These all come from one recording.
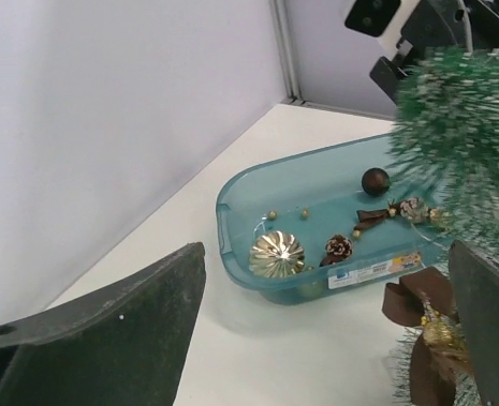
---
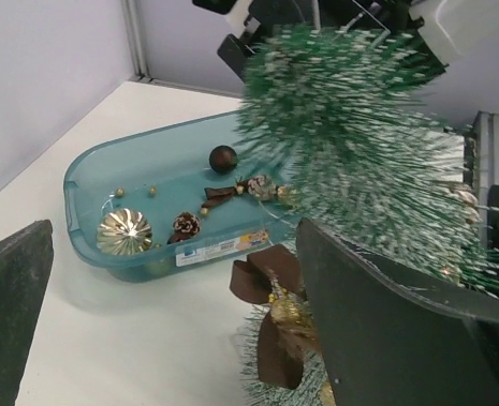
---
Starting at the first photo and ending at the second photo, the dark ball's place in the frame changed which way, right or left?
Left.
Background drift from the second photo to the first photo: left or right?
Right.
